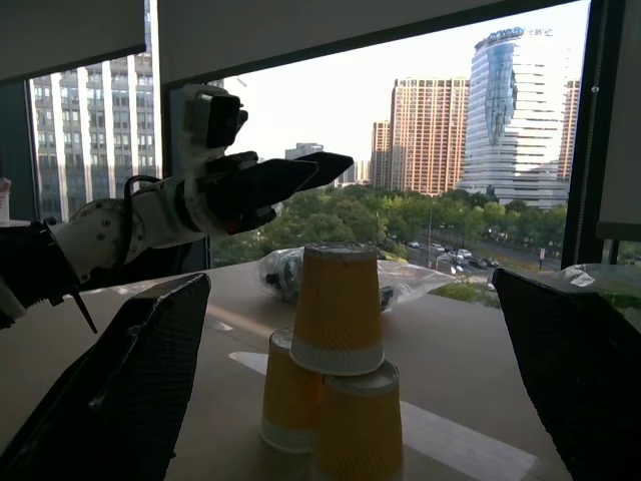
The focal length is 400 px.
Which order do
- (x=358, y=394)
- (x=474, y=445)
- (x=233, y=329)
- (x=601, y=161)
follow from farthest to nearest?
(x=601, y=161), (x=233, y=329), (x=474, y=445), (x=358, y=394)

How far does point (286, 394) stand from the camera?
0.314m

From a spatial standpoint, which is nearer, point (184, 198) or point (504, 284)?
point (504, 284)

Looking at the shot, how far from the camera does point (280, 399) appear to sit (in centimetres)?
31.6

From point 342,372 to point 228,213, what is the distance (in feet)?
0.516

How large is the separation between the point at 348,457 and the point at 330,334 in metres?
0.085

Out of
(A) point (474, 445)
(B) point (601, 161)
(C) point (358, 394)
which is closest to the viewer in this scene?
(C) point (358, 394)

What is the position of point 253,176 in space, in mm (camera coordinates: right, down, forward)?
(-50, -52, 325)

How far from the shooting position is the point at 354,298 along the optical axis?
0.885 ft

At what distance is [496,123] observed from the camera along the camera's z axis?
3.229 ft

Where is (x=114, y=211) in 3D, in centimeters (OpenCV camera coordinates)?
(-17.4, -2.5, 34.4)

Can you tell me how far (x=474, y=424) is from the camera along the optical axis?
0.366m

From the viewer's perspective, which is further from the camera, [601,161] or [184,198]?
[601,161]

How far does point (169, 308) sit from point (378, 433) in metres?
0.232

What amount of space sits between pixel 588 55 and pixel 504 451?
0.775 meters

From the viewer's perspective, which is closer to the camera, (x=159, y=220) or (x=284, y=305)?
(x=159, y=220)

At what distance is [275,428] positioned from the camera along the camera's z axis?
0.321m

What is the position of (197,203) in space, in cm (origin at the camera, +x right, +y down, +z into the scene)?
(-9.8, -3.1, 33.3)

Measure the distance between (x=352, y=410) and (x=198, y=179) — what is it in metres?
0.217

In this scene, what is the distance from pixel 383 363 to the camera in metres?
0.292

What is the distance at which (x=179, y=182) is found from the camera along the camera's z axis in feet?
1.133

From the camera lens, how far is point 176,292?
8.1cm
